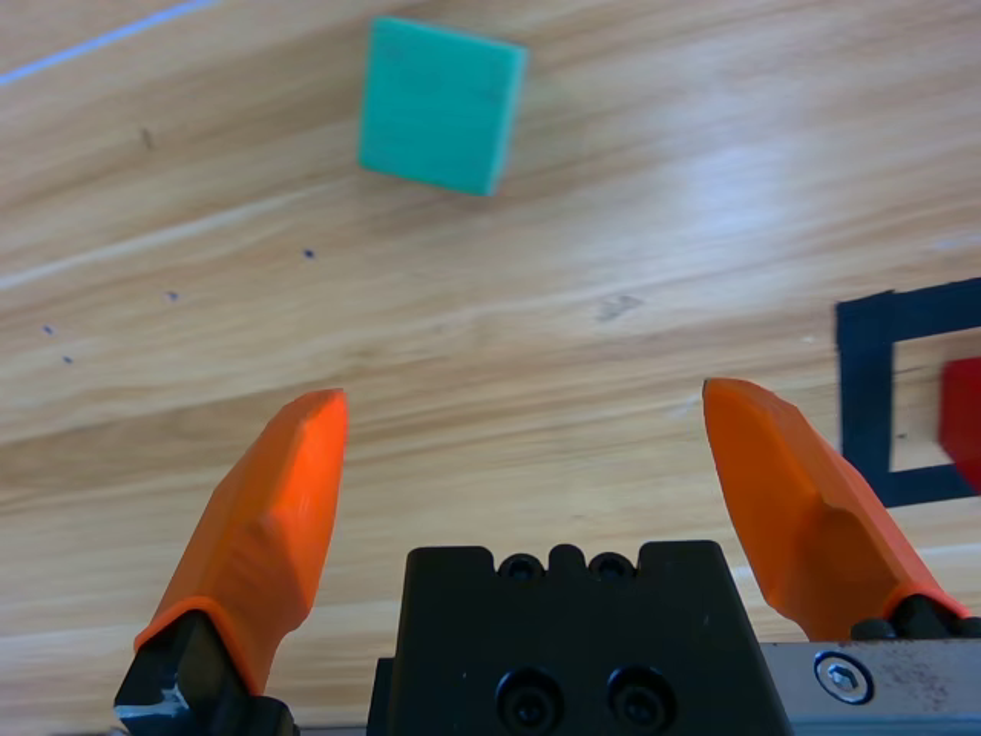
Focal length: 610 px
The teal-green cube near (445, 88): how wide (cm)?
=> 4.2 centimetres.
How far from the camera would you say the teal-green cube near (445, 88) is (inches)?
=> 6.4 inches.
